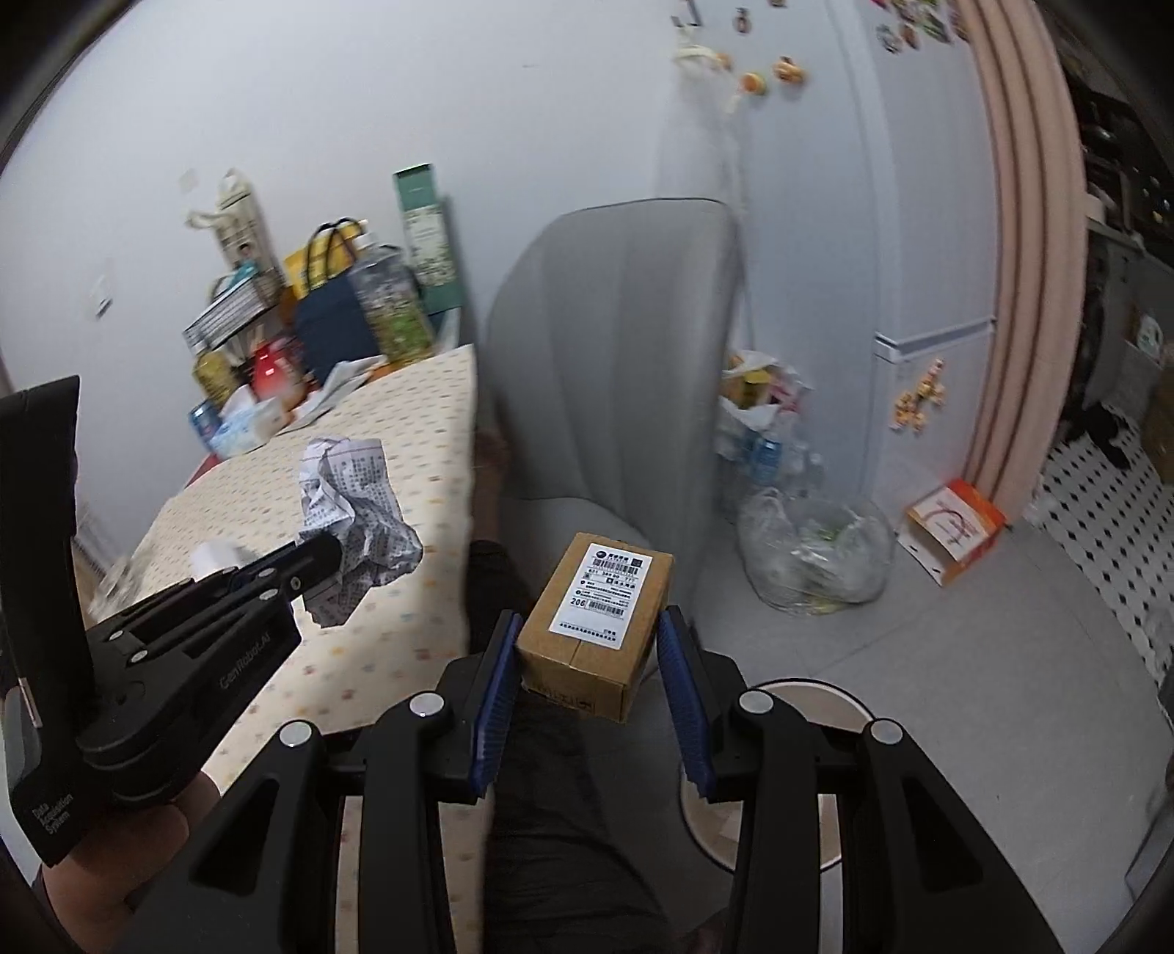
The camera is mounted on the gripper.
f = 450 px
Can you estimate how wide the white label at (601, 597) actually is, in cm? No need to be exact. 2
Next: the paper at (348, 498) or the white label at (601, 597), which is closer to the camera? white label
